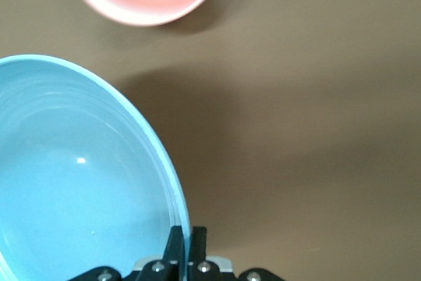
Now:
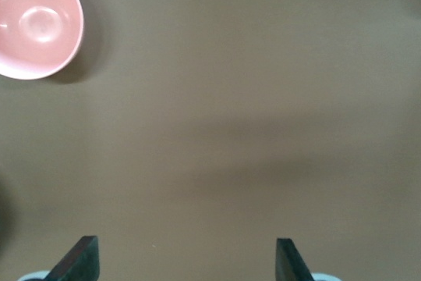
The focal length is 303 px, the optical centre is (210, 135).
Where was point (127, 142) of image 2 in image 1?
[280, 108]
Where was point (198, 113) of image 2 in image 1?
[387, 58]
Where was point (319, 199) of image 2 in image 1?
out of view
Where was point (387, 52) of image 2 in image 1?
out of view
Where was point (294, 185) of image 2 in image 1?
out of view
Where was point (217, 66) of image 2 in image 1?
out of view
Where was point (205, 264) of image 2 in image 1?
[384, 274]
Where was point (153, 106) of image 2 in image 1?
[318, 52]
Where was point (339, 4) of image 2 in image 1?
out of view
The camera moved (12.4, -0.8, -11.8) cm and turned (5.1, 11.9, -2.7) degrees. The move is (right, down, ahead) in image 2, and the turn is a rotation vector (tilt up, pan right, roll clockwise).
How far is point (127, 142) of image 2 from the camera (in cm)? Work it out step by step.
Same point in image 1: (280, 108)
Lens distortion: small
Corrected for the turn = (280, 108) rotated by (-5.1, -11.9, 2.7) degrees = (216, 137)
Parallax in x = 216 - 127 = 89 px
Pixels from centre = 216 - 210 = 6 px
Depth = (focal length * move right - pixels from centre * move ahead) / parallax = (303 * 12.4 - 6 * (-11.8)) / 89 = (3757.2 - (-70.8)) / 89 = 3828 / 89 = 43.0 cm
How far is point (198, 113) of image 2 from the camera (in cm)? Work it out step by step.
Same point in image 1: (387, 58)
Lens distortion: small
Corrected for the turn = (387, 58) rotated by (-5.1, -11.9, 2.7) degrees = (311, 98)
Parallax in x = 311 - 198 = 113 px
Pixels from centre = 311 - 210 = 101 px
Depth = (focal length * move right - pixels from centre * move ahead) / parallax = (303 * 12.4 - 101 * (-11.8)) / 113 = (3757.2 - (-1191.8)) / 113 = 4949 / 113 = 43.8 cm
